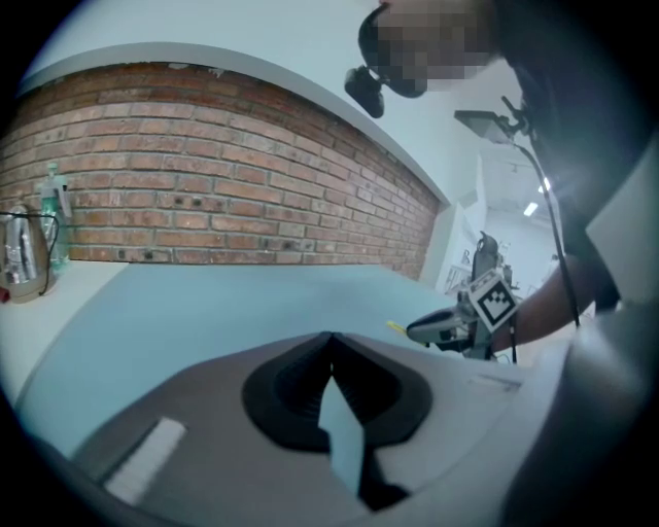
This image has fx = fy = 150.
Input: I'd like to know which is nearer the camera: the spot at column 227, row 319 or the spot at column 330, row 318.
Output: the spot at column 227, row 319
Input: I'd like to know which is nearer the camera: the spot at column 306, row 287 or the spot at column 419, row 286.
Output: the spot at column 306, row 287
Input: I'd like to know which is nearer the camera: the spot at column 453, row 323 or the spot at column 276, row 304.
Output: the spot at column 453, row 323
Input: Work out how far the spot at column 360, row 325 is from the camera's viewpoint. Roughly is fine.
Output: 33 cm
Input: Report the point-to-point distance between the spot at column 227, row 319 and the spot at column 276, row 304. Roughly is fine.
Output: 12 cm
